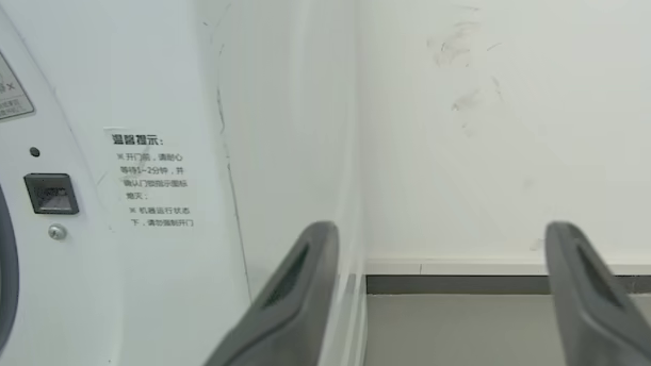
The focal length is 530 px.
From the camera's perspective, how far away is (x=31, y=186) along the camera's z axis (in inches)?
11.80

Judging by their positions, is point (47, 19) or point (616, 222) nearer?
point (47, 19)

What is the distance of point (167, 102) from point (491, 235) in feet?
2.52

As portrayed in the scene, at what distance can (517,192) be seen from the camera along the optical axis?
0.87 metres

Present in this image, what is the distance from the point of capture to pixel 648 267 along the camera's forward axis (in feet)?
2.84

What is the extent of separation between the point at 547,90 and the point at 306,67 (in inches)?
20.68

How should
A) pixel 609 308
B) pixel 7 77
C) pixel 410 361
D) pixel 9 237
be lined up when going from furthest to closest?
pixel 410 361 → pixel 9 237 → pixel 7 77 → pixel 609 308

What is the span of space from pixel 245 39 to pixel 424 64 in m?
0.58

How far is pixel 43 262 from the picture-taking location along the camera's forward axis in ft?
1.06

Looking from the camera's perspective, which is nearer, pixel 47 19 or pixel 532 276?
pixel 47 19

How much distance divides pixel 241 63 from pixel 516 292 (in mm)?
822

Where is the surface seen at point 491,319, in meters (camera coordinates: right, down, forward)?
(0.292, 0.243, 0.895)

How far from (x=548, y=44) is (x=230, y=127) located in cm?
66.3

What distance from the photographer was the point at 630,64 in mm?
756

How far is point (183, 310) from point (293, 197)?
4.67 inches

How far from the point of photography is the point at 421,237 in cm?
94.0

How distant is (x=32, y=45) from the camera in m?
0.25

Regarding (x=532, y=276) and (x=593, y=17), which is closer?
(x=593, y=17)

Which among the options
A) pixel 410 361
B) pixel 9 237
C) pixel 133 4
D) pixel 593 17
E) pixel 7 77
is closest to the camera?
pixel 133 4

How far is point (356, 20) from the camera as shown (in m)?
0.82

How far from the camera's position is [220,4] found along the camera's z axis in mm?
247

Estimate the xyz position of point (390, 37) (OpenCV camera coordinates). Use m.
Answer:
(0.100, -0.224, 0.816)

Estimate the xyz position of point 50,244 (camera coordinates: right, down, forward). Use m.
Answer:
(-0.146, 0.034, 0.316)
